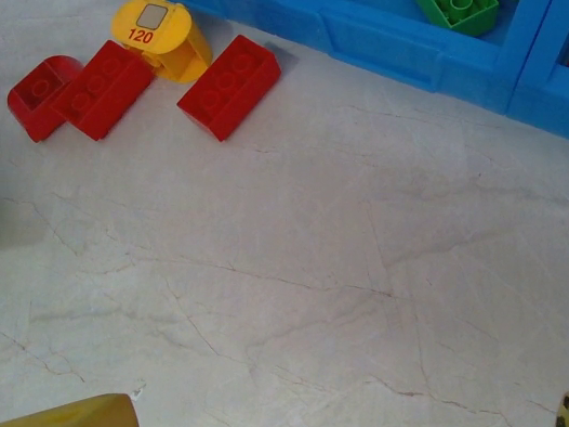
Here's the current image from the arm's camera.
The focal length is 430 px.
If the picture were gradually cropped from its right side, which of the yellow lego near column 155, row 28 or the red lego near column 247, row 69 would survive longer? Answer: the yellow lego
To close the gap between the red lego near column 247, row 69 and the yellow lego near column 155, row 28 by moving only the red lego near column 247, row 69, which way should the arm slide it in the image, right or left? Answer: left
